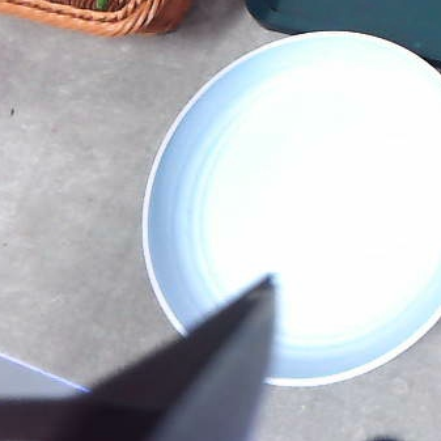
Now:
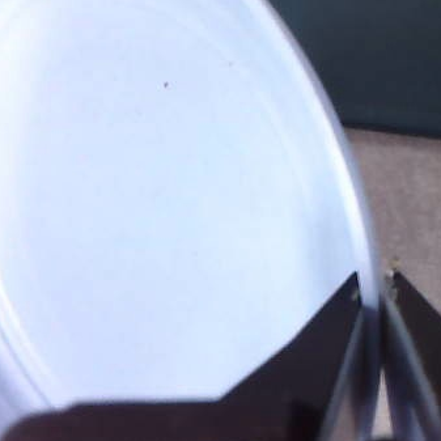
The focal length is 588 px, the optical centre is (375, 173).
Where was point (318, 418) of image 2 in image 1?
on the gripper
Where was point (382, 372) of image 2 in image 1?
on the gripper
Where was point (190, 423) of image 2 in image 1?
on the gripper
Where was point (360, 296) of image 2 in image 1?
on the gripper
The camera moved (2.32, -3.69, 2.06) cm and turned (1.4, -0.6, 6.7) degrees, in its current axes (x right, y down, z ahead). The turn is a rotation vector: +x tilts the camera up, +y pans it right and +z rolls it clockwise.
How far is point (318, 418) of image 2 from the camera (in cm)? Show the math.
Match in image 1: it moves with the camera, so can't triangulate
Depth by eye ≈ 7.5 cm
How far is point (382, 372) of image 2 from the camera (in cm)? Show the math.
Match in image 1: it moves with the camera, so can't triangulate
Depth by eye ≈ 12.7 cm
